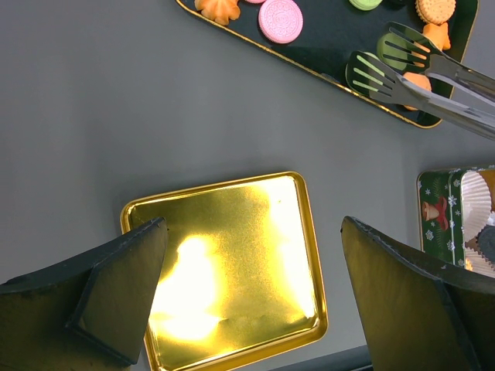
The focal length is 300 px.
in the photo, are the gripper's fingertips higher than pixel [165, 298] yes
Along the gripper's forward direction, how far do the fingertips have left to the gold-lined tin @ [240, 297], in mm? 26 millimeters
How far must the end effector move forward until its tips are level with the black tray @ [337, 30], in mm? 246 millimeters
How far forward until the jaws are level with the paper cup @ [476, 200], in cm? 12.5 centimeters
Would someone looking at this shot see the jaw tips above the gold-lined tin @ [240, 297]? yes
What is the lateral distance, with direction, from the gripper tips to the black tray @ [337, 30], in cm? 8.7 centimeters right
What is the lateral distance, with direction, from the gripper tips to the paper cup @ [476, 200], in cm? 25.2 centimeters right
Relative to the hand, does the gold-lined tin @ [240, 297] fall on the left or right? left
